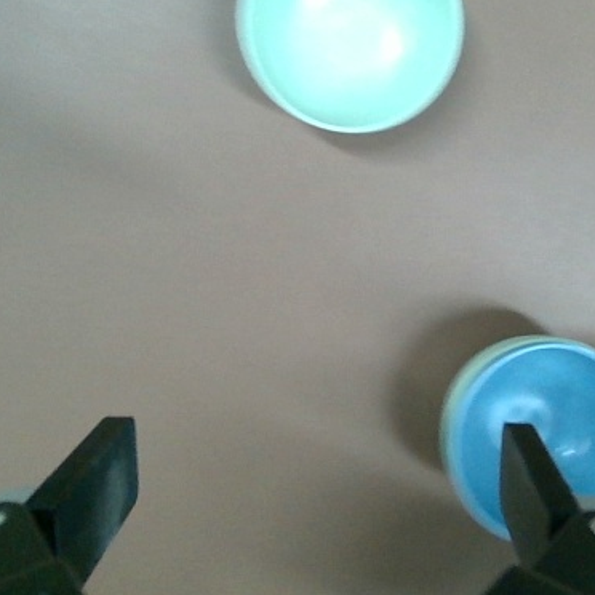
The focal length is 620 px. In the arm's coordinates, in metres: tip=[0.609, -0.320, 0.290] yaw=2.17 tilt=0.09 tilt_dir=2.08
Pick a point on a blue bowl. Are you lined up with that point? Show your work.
Blue bowl: pixel (551, 383)
Going straight down, the gripper lands at: (307, 269)
Gap right in the picture ≈ 0.175 m
Gap up in the picture ≈ -0.088 m
Picture right, in the arm's axes = (cos(yaw), sin(yaw)) = (cos(2.17), sin(2.17)) = (-0.564, 0.826)
Picture up, in the arm's axes = (-sin(yaw), cos(yaw)) = (-0.826, -0.564)
Move = gap right * picture right + gap up * picture up = 0.175 * (-0.564, 0.826) + (-0.088) * (-0.826, -0.564) = (-0.026, 0.194) m
New position = tip + move = (0.609, -0.320) + (-0.026, 0.194) = (0.583, -0.126) m
Length of the move = sqrt((-0.026)^2 + 0.194^2) = 0.196 m
Lined up (within 0.02 m)? 0.196 >= 0.02, so no
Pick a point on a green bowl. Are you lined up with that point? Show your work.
Green bowl: pixel (347, 5)
Going straight down, the gripper lands at: (307, 269)
Gap right in the picture ≈ 0.033 m
Gap up in the picture ≈ 0.183 m
Picture right, in the arm's axes = (cos(yaw), sin(yaw)) = (cos(2.17), sin(2.17)) = (-0.564, 0.826)
Picture up, in the arm's axes = (-sin(yaw), cos(yaw)) = (-0.826, -0.564)
Move = gap right * picture right + gap up * picture up = 0.033 * (-0.564, 0.826) + 0.183 * (-0.826, -0.564) = (-0.170, -0.076) m
New position = tip + move = (0.609, -0.320) + (-0.170, -0.076) = (0.439, -0.396) m
Length of the move = sqrt((-0.170)^2 + (-0.076)^2) = 0.186 m
Lined up (within 0.02 m)? 0.186 >= 0.02, so no
